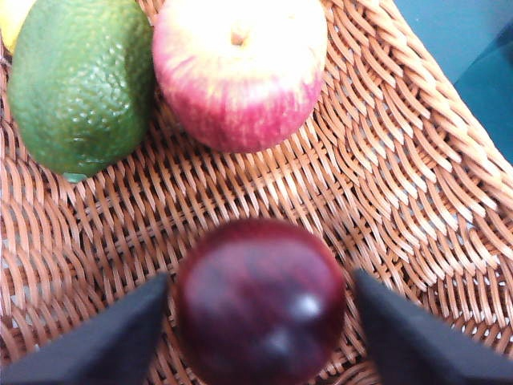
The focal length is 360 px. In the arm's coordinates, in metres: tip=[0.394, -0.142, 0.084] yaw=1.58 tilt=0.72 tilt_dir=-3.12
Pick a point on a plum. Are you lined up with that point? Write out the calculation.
Plum: pixel (260, 308)
Where the gripper would land if lowered vertically: (265, 280)
Error right in the picture ≈ -0.001 m
Error up in the picture ≈ -0.010 m
Picture right, in the arm's axes = (cos(yaw), sin(yaw)) = (cos(1.58), sin(1.58)) = (-0.009, 1.000)
Picture up, in the arm's axes = (-sin(yaw), cos(yaw)) = (-1.000, -0.009)
Move = error right * picture right + error up * picture up = -0.001 * (-0.009, 1.000) + (-0.010) * (-1.000, -0.009) = (0.010, -0.001) m
Goal = tip + move = (0.394, -0.142) + (0.010, -0.001) = (0.404, -0.143) m
Distance to move = sqrt(0.010^2 + (-0.001)^2) = 0.010 m
Lined up (within 0.02 m)? 0.010 < 0.02, so yes
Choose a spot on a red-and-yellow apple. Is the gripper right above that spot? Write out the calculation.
Red-and-yellow apple: pixel (241, 72)
Where the gripper would land if lowered vertically: (265, 280)
Error right in the picture ≈ -0.007 m
Error up in the picture ≈ 0.067 m
Picture right, in the arm's axes = (cos(yaw), sin(yaw)) = (cos(1.58), sin(1.58)) = (-0.009, 1.000)
Picture up, in the arm's axes = (-sin(yaw), cos(yaw)) = (-1.000, -0.009)
Move = error right * picture right + error up * picture up = -0.007 * (-0.009, 1.000) + 0.067 * (-1.000, -0.009) = (-0.067, -0.008) m
Goal = tip + move = (0.394, -0.142) + (-0.067, -0.008) = (0.327, -0.150) m
Distance to move = sqrt((-0.067)^2 + (-0.008)^2) = 0.067 m
Lined up (within 0.02 m)? 0.067 >= 0.02, so no
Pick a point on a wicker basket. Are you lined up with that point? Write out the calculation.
Wicker basket: pixel (401, 201)
Where the gripper would land if lowered vertically: (265, 280)
Error right in the picture ≈ 0.060 m
Error up in the picture ≈ 0.038 m
Picture right, in the arm's axes = (cos(yaw), sin(yaw)) = (cos(1.58), sin(1.58)) = (-0.009, 1.000)
Picture up, in the arm's axes = (-sin(yaw), cos(yaw)) = (-1.000, -0.009)
Move = error right * picture right + error up * picture up = 0.060 * (-0.009, 1.000) + 0.038 * (-1.000, -0.009) = (-0.039, 0.060) m
Goal = tip + move = (0.394, -0.142) + (-0.039, 0.060) = (0.355, -0.082) m
Distance to move = sqrt((-0.039)^2 + 0.060^2) = 0.072 m
Lined up (within 0.02 m)? 0.072 >= 0.02, so no
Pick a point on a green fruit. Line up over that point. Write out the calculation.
Green fruit: pixel (81, 84)
Where the gripper would land if lowered vertically: (265, 280)
Error right in the picture ≈ -0.068 m
Error up in the picture ≈ 0.071 m
Picture right, in the arm's axes = (cos(yaw), sin(yaw)) = (cos(1.58), sin(1.58)) = (-0.009, 1.000)
Picture up, in the arm's axes = (-sin(yaw), cos(yaw)) = (-1.000, -0.009)
Move = error right * picture right + error up * picture up = -0.068 * (-0.009, 1.000) + 0.071 * (-1.000, -0.009) = (-0.070, -0.069) m
Goal = tip + move = (0.394, -0.142) + (-0.070, -0.069) = (0.324, -0.211) m
Distance to move = sqrt((-0.070)^2 + (-0.069)^2) = 0.098 m
Lined up before the move (within 0.02 m)? 0.098 >= 0.02, so no
